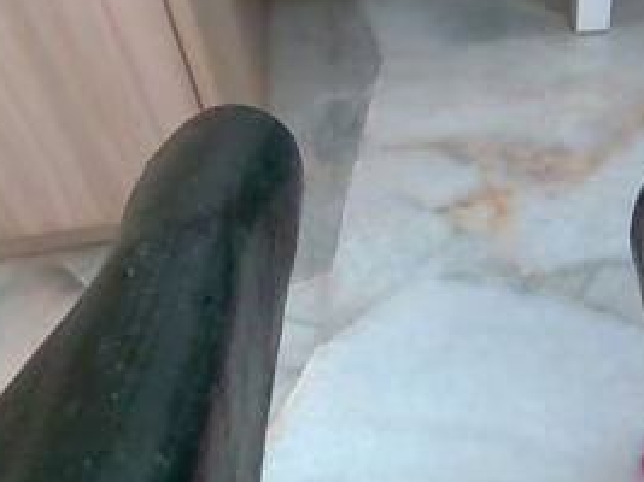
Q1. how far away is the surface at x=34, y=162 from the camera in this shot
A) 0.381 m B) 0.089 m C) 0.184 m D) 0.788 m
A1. D)

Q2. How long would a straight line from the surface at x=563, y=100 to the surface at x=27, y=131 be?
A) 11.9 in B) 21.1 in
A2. B)

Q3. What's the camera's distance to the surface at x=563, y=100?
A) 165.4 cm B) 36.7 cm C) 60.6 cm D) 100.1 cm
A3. D)

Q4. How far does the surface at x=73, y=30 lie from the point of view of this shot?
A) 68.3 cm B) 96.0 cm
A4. A)

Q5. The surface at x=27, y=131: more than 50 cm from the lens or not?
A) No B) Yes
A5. B)

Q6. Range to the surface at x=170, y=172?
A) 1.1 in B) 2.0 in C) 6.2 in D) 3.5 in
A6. D)

